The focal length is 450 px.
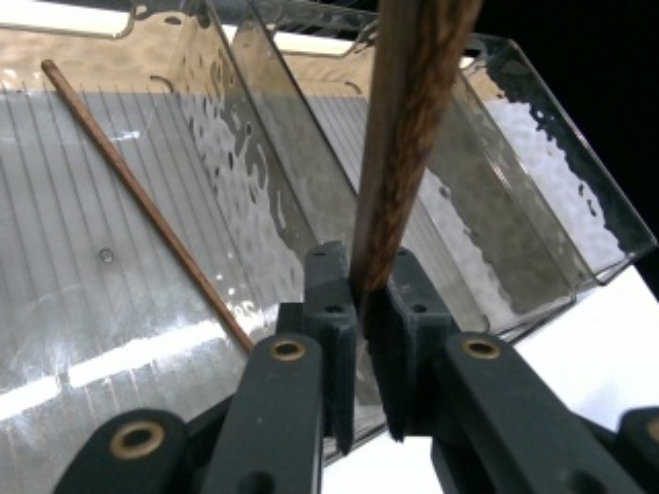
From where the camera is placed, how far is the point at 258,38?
0.28m

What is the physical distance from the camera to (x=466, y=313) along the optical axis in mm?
358

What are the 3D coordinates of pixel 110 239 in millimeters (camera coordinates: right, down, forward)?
(-118, -4, 236)

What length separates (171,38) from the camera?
0.908 feet

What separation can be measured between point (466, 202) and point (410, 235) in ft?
0.17

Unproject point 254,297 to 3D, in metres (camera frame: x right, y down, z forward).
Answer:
(-0.045, 0.030, 0.265)

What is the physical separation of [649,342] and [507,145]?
0.31 meters

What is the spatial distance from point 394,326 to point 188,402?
17.3cm

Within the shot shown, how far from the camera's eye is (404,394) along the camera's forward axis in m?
0.08

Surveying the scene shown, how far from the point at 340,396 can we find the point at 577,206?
48.2 centimetres

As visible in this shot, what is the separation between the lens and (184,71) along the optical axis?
290mm

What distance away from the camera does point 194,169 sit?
28.5 centimetres

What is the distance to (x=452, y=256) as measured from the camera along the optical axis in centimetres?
38.1

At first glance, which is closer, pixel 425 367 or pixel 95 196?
pixel 425 367

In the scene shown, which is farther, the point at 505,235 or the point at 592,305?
the point at 592,305

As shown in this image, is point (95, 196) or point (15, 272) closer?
point (15, 272)

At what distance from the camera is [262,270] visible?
25.5 cm
